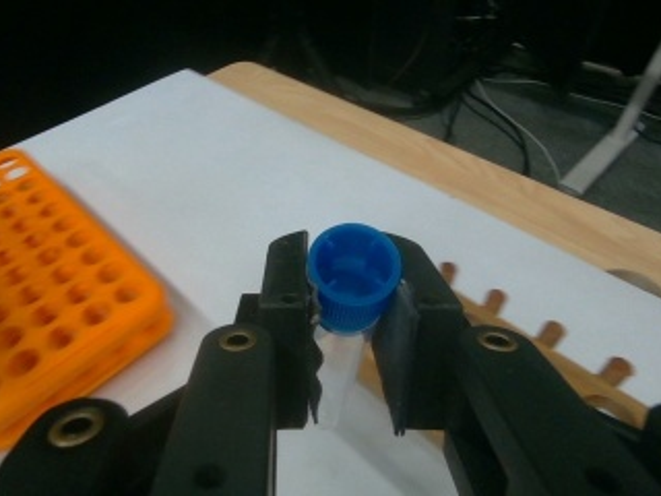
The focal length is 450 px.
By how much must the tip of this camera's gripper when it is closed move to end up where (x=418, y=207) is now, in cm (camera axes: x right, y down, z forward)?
(7.5, -4.3, 28.4)

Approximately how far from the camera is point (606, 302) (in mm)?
330

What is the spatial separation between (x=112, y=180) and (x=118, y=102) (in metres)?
0.160

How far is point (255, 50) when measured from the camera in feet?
5.025

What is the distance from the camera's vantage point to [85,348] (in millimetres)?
241

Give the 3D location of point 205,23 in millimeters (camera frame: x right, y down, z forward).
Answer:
(-379, -678, 1325)

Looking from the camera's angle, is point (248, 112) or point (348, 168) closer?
point (348, 168)

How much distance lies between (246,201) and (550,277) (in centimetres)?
25.3

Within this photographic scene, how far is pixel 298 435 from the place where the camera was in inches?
10.23

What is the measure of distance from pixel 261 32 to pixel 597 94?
1.293 metres

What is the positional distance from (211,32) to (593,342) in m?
1.388

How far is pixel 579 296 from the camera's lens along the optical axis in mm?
334

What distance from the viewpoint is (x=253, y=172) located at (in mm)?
431

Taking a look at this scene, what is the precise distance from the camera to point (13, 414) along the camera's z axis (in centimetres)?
21.9

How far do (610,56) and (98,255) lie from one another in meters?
2.177

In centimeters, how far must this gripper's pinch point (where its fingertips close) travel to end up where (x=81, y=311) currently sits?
21.0

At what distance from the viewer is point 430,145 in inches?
19.58

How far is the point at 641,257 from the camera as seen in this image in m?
0.387

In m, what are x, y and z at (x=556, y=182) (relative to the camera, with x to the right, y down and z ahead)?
(0.693, -0.201, 1.435)

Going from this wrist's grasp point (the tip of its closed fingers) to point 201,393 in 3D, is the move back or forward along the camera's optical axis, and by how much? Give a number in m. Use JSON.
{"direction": "back", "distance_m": 0.064}

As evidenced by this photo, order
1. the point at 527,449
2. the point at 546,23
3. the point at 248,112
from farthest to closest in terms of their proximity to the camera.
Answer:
the point at 546,23 → the point at 248,112 → the point at 527,449

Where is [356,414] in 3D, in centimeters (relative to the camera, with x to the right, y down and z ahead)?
(1.5, 9.9, 26.9)

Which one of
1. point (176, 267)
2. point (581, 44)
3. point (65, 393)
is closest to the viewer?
point (65, 393)

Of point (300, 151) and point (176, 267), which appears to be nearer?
point (176, 267)

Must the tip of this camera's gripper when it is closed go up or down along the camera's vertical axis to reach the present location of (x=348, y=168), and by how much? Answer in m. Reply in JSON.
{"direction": "up", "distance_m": 0.085}

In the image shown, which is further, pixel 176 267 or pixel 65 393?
pixel 176 267

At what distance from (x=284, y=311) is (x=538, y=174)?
157.0 cm
